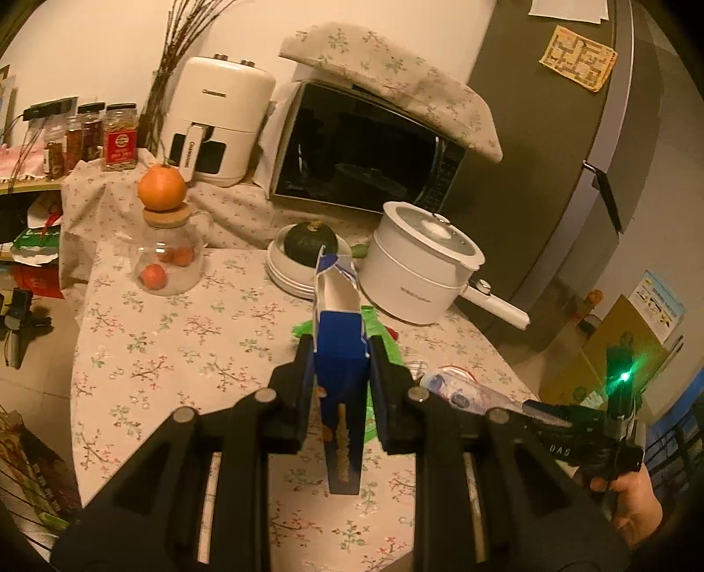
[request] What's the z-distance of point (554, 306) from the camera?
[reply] The range from the camera to point (554, 306) is 27 in.
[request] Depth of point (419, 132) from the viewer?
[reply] Point (419, 132) sits 21 in from the camera.
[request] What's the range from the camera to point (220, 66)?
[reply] From the lens, point (220, 66) is about 15 in away.
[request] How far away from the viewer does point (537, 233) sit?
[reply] Along the camera's viewing axis, point (537, 233) is 23 in out.
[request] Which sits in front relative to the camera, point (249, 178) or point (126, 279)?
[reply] Of the two, point (249, 178) and point (126, 279), the one nearest the camera is point (126, 279).
